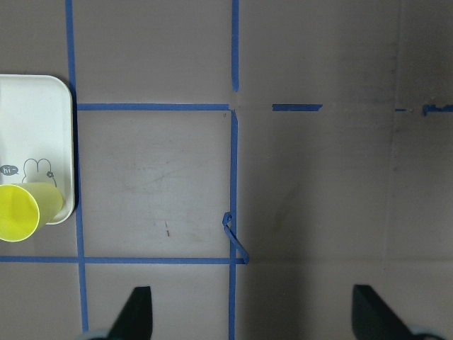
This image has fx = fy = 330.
Euclidean distance, fingertips → the IKEA cup? [cm]
=> 44.2 cm.
